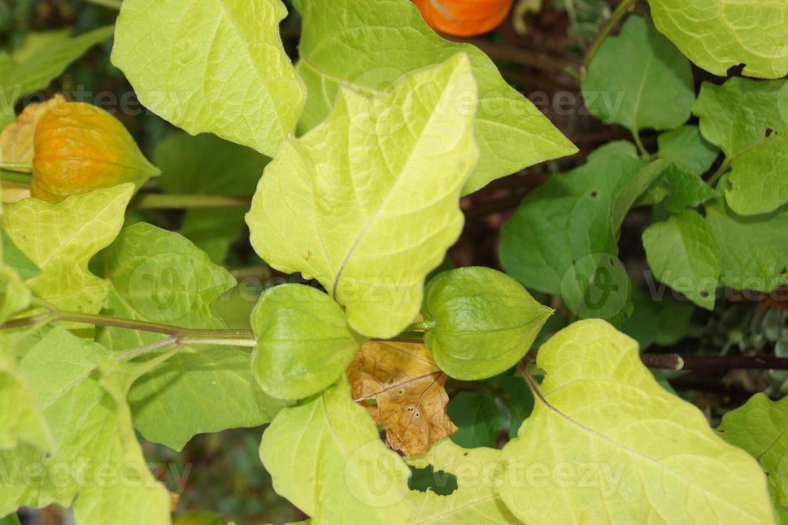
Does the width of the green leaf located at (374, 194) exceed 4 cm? Yes.
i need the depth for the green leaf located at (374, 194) 38.1 cm.
